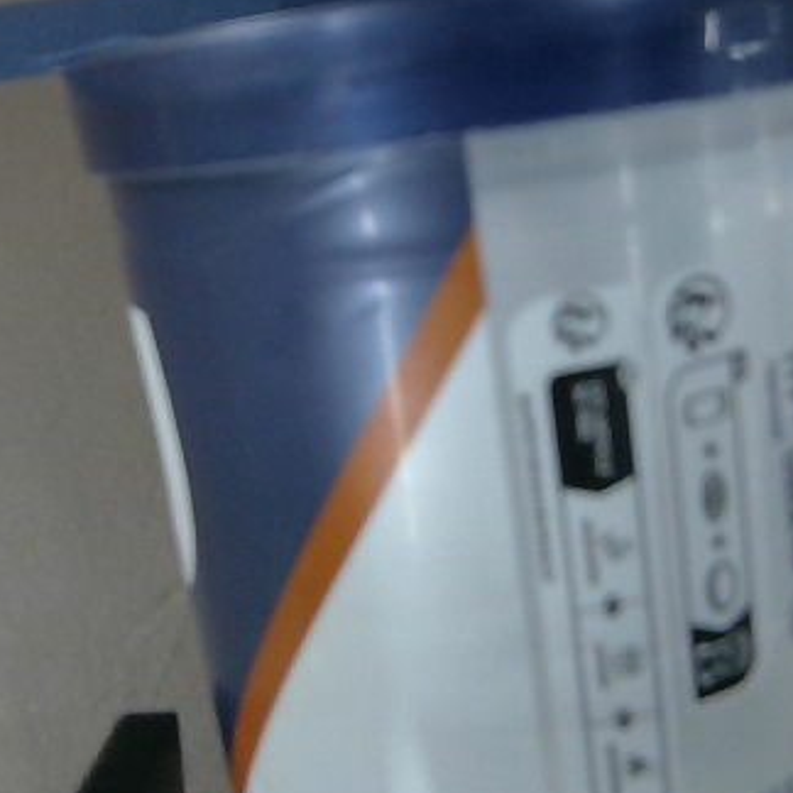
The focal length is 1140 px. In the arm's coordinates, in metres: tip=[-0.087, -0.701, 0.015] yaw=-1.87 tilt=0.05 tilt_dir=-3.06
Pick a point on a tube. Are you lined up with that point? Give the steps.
Tube: pixel (627, 471)
Going straight down, the gripper lands at: (512, 688)
Error right in the picture ≈ 0.003 m
Error up in the picture ≈ 0.057 m
Picture right, in the arm's axes = (cos(yaw), sin(yaw)) = (cos(-1.87), sin(-1.87)) = (-0.295, -0.956)
Picture up, in the arm's axes = (-sin(yaw), cos(yaw)) = (0.956, -0.295)
Move = error right × picture right + error up × picture up = 0.003 × (-0.295, -0.956) + 0.057 × (0.956, -0.295) = (0.054, -0.020) m
Goal = tip + move = (-0.087, -0.701) + (0.054, -0.020) = (-0.033, -0.721) m
Distance to move = √(0.054² + (-0.020)²) = 0.058 m
Lined up (within 0.02 m)? 0.058 ≥ 0.02, so no
